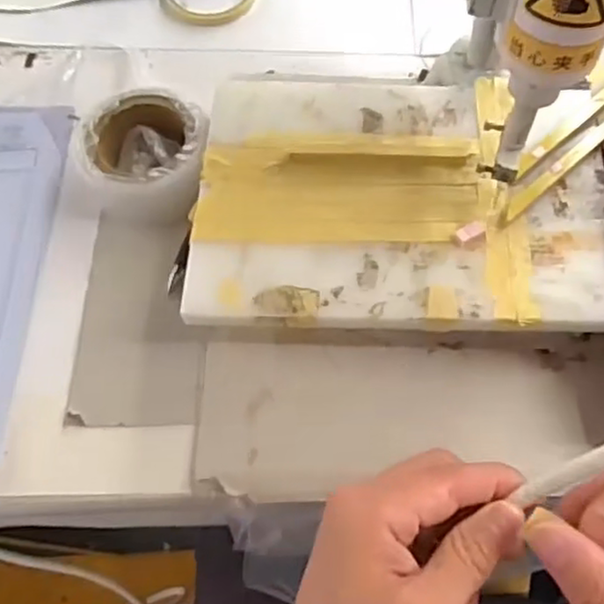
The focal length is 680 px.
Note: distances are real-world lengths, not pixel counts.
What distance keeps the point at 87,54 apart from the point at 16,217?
0.165 meters

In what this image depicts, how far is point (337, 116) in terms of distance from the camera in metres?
0.506

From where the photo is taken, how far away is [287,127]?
0.504 meters

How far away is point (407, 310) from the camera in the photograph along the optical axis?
17.41 inches

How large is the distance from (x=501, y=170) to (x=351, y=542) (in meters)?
0.258

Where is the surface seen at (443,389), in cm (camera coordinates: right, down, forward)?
(10.3, 6.2, 48.5)

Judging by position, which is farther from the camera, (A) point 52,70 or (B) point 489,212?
(A) point 52,70

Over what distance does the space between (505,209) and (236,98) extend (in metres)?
0.220

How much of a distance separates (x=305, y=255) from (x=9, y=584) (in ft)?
2.925

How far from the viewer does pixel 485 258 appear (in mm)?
450

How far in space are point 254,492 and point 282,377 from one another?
0.255 feet

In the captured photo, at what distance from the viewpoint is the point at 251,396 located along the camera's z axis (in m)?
0.487

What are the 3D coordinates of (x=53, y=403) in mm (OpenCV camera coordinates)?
(-167, 67, 492)

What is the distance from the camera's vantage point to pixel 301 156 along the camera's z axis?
48.8 cm

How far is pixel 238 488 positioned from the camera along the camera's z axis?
46.7 centimetres

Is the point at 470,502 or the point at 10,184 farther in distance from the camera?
the point at 10,184

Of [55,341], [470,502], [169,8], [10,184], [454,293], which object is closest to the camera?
[470,502]

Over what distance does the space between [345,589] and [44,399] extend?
0.974 ft

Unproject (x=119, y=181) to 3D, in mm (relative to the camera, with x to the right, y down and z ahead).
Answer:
(-133, -90, 510)

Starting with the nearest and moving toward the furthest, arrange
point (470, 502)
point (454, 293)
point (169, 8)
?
point (470, 502) → point (454, 293) → point (169, 8)

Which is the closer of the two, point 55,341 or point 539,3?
point 539,3

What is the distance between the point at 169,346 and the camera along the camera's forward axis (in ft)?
1.649

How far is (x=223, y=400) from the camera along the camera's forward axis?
0.487 meters
